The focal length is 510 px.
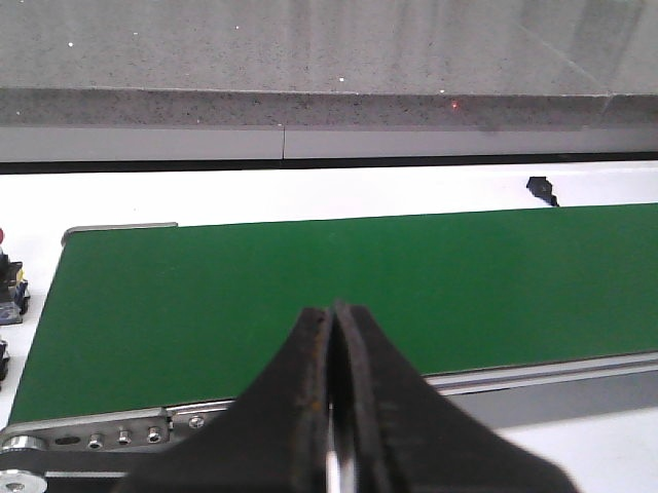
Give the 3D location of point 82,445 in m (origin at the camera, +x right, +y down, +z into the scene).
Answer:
(-0.129, 0.114, 0.266)

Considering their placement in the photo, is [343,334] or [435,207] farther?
[435,207]

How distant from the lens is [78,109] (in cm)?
50.3

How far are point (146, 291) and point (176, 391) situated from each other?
82 millimetres

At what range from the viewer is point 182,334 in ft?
1.020

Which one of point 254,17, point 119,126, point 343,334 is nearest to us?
point 343,334

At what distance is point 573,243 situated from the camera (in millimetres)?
415

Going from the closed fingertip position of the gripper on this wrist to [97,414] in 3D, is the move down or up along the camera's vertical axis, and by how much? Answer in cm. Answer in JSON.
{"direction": "down", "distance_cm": 6.5}

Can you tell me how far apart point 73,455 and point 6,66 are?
419 mm

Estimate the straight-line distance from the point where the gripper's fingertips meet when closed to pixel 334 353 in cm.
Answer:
1.6

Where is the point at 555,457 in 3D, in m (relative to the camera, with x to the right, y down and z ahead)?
(0.150, 0.155, 0.341)

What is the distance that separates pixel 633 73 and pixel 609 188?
0.174 meters

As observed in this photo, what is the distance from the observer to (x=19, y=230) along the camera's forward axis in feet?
1.531

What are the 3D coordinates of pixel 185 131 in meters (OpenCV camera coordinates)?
(-0.154, -0.100, 0.544)

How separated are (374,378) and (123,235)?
33.6cm

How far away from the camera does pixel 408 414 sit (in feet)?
0.225

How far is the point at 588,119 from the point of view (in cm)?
60.0

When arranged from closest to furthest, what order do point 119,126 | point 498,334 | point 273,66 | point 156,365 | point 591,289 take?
1. point 156,365
2. point 498,334
3. point 591,289
4. point 119,126
5. point 273,66

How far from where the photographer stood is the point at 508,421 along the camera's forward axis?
1.172 feet

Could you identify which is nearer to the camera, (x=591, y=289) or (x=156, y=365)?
(x=156, y=365)

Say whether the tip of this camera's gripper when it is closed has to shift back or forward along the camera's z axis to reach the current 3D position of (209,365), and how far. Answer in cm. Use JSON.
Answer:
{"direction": "forward", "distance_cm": 17.9}

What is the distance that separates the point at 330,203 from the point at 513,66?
31.7cm

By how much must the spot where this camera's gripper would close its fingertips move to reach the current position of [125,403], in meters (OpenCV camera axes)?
(-0.108, 0.062, 0.156)

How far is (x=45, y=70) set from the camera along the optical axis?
1.677ft

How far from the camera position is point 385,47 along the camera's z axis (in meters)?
0.664

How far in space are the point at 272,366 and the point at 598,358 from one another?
307mm

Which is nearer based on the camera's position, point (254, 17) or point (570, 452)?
point (570, 452)
